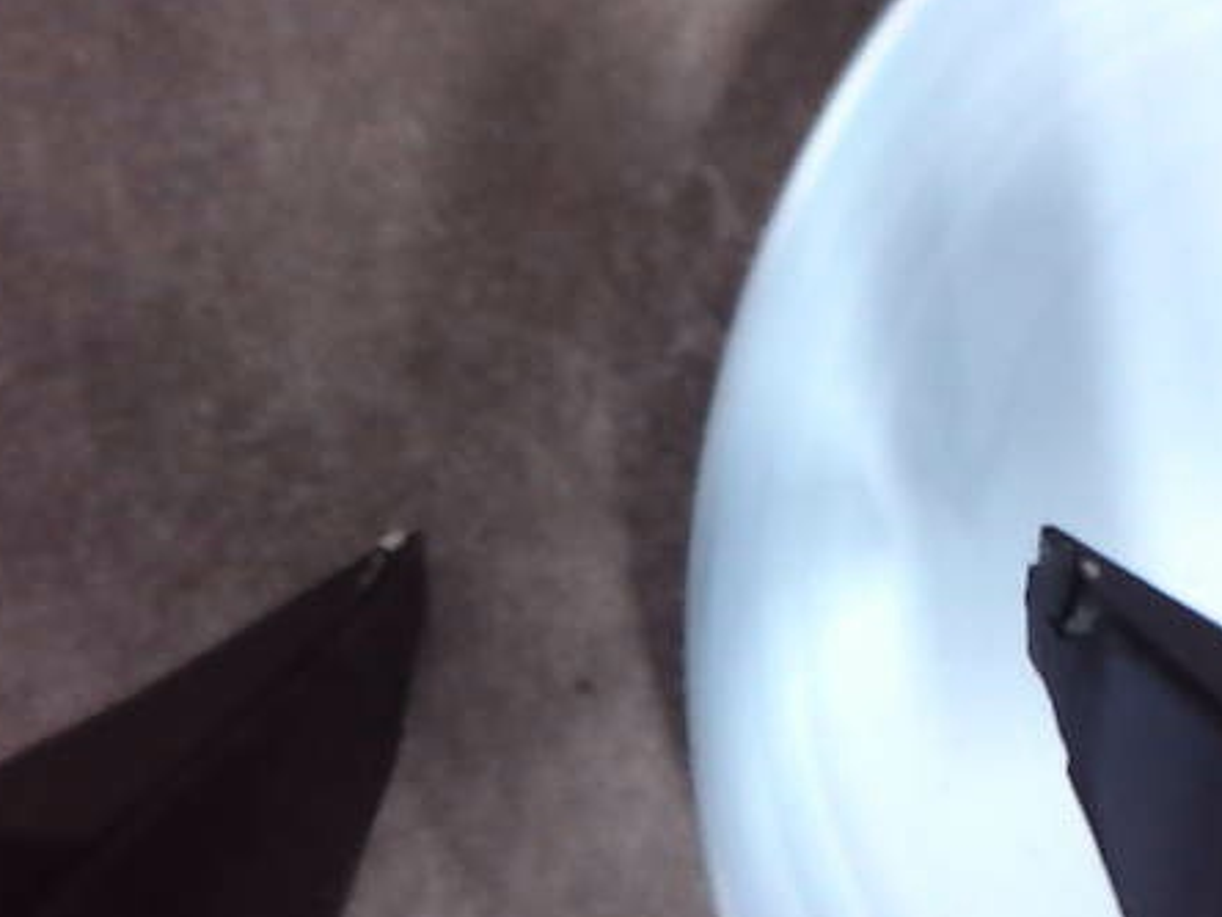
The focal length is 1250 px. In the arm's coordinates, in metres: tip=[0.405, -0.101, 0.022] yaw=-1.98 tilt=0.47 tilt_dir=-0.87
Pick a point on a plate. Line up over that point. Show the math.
Plate: pixel (1204, 296)
Going straight down, the gripper lands at: (728, 574)
Offset right in the image ≈ 0.063 m
Offset up in the image ≈ 0.031 m
Image right, in the arm's axes = (cos(yaw), sin(yaw)) = (cos(-1.98), sin(-1.98)) = (-0.398, -0.917)
Image up, in the arm's axes = (-sin(yaw), cos(yaw)) = (0.917, -0.398)
Move = offset right × image right + offset up × image up = 0.063 × (-0.398, -0.917) + 0.031 × (0.917, -0.398) = (0.003, -0.070) m
Target = tip + move = (0.405, -0.101) + (0.003, -0.070) = (0.408, -0.171) m
Length of the move = √(0.003² + (-0.070)²) = 0.070 m
Already lined up (within 0.02 m)? 0.070 ≥ 0.02, so no
